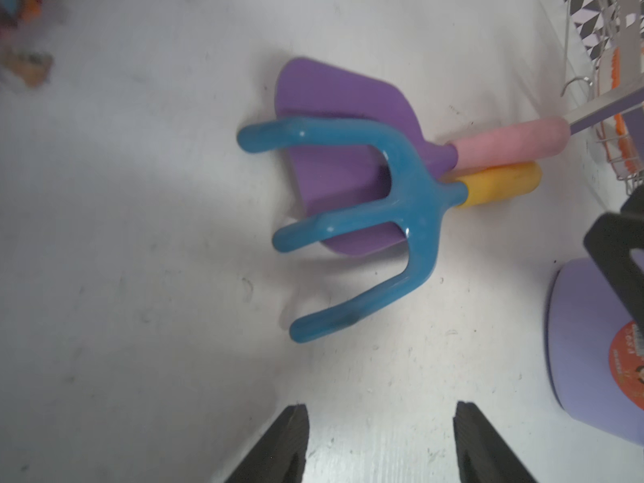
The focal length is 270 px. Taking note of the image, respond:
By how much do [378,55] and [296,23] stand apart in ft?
0.166

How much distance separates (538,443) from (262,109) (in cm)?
30.7

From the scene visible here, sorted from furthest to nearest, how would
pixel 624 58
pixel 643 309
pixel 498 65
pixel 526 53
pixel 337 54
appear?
pixel 526 53 > pixel 498 65 > pixel 624 58 > pixel 337 54 > pixel 643 309

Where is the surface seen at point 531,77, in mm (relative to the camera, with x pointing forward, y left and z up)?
(268, -223, 165)

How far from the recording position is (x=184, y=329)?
0.095m

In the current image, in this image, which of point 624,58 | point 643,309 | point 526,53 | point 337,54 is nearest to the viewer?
point 643,309

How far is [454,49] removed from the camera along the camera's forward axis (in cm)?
19.9

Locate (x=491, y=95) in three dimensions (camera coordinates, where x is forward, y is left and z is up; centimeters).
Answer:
(22.0, -14.7, 11.8)

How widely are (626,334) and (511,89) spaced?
0.726 feet

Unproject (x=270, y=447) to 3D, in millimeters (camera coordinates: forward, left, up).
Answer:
(68, 13, -49)

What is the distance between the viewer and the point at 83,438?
8.1 centimetres

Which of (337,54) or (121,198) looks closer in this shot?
(121,198)

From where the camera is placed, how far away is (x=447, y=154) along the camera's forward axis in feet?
0.512

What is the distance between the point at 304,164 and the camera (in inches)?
4.63

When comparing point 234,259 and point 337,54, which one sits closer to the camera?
point 234,259

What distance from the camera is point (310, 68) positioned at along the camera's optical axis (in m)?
0.121

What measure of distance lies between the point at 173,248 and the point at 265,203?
0.035 metres

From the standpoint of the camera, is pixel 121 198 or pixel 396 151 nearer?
pixel 121 198

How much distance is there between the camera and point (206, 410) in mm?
94

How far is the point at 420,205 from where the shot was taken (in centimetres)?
12.9

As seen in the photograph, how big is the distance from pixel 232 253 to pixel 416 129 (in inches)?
4.59

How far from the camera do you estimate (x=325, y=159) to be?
12.2 centimetres
